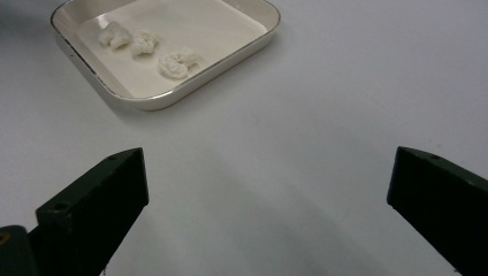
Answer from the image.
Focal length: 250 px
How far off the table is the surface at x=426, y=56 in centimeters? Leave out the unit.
0.0
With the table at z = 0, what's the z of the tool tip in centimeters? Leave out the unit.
3.6
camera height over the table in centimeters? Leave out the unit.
13.3
